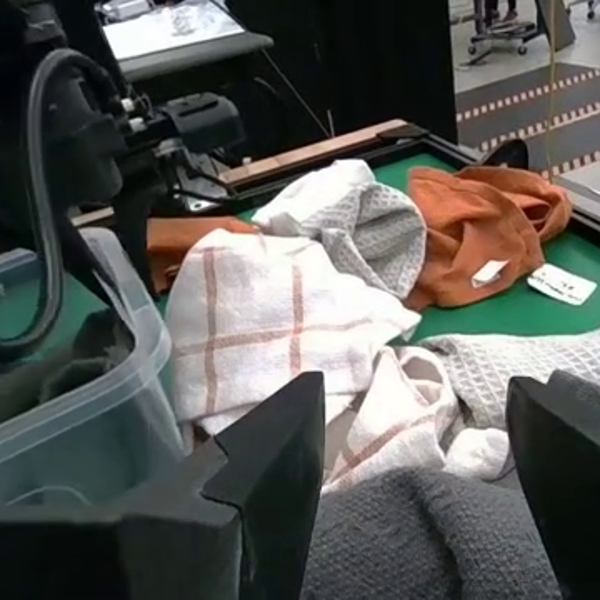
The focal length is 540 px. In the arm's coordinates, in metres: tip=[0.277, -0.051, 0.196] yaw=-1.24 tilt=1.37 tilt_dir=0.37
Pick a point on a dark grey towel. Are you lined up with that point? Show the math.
Dark grey towel: at (425, 534)
Spot straight below the gripper: (448, 559)
Error right in the image ≈ -0.006 m
Error up in the image ≈ 0.017 m
Image right, in the arm's axes = (cos(yaw), sin(yaw)) = (cos(-1.24), sin(-1.24)) = (0.325, -0.946)
Image up, in the arm's axes = (-sin(yaw), cos(yaw)) = (0.946, 0.325)
Move = error right * image right + error up * image up = -0.006 * (0.325, -0.946) + 0.017 * (0.946, 0.325) = (0.014, 0.011) m
New position = tip + move = (0.277, -0.051) + (0.014, 0.011) = (0.291, -0.040) m
Distance to move = sqrt(0.014^2 + 0.011^2) = 0.018 m
Lined up (within 0.02 m)? 0.018 < 0.02, so yes
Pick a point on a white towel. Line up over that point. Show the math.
White towel: at (340, 209)
Spot straight below the gripper: (448, 559)
Error right in the image ≈ -0.052 m
Error up in the image ≈ 0.337 m
Image right, in the arm's axes = (cos(yaw), sin(yaw)) = (cos(-1.24), sin(-1.24)) = (0.325, -0.946)
Image up, in the arm's axes = (-sin(yaw), cos(yaw)) = (0.946, 0.325)
Move = error right * image right + error up * image up = -0.052 * (0.325, -0.946) + 0.337 * (0.946, 0.325) = (0.302, 0.159) m
New position = tip + move = (0.277, -0.051) + (0.302, 0.159) = (0.579, 0.108) m
Distance to move = sqrt(0.302^2 + 0.159^2) = 0.341 m
Lined up already (within 0.02 m)? 0.341 >= 0.02, so no
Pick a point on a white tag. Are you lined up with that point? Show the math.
White tag: at (552, 280)
Spot straight below the gripper: (448, 559)
Error right in the image ≈ 0.116 m
Error up in the image ≈ 0.323 m
Image right, in the arm's axes = (cos(yaw), sin(yaw)) = (cos(-1.24), sin(-1.24)) = (0.325, -0.946)
Image up, in the arm's axes = (-sin(yaw), cos(yaw)) = (0.946, 0.325)
Move = error right * image right + error up * image up = 0.116 * (0.325, -0.946) + 0.323 * (0.946, 0.325) = (0.343, -0.005) m
New position = tip + move = (0.277, -0.051) + (0.343, -0.005) = (0.620, -0.056) m
Distance to move = sqrt(0.343^2 + (-0.005)^2) = 0.343 m
Lined up (within 0.02 m)? 0.343 >= 0.02, so no
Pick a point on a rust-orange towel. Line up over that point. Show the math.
Rust-orange towel: at (497, 209)
Spot straight below the gripper: (448, 559)
Error right in the image ≈ 0.081 m
Error up in the image ≈ 0.370 m
Image right, in the arm's axes = (cos(yaw), sin(yaw)) = (cos(-1.24), sin(-1.24)) = (0.325, -0.946)
Image up, in the arm's axes = (-sin(yaw), cos(yaw)) = (0.946, 0.325)
Move = error right * image right + error up * image up = 0.081 * (0.325, -0.946) + 0.370 * (0.946, 0.325) = (0.376, 0.044) m
New position = tip + move = (0.277, -0.051) + (0.376, 0.044) = (0.653, -0.007) m
Distance to move = sqrt(0.376^2 + 0.044^2) = 0.379 m
Lined up already (within 0.02 m)? 0.379 >= 0.02, so no
